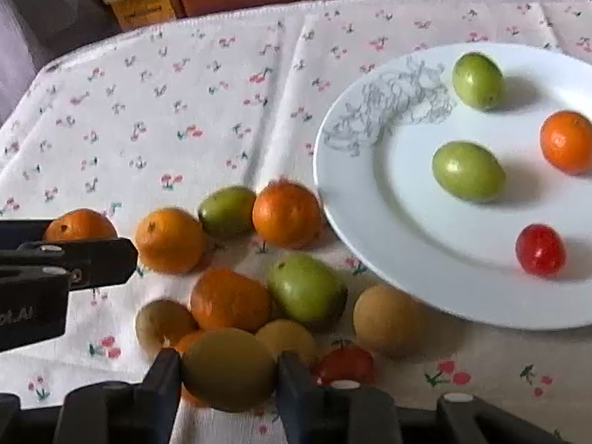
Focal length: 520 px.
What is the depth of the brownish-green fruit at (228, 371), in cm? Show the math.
True span ≈ 2.3 cm
Opposite edges: (224, 327), (232, 413)
Apparent span = sqrt((232 - 224)^2 + (413 - 327)^2) = 86 px
Depth = focal length * true span / apparent span = 520 * 2.3 / 86 = 13.9 cm
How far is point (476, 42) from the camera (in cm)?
29.3
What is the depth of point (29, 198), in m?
0.338
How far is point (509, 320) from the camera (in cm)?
17.8
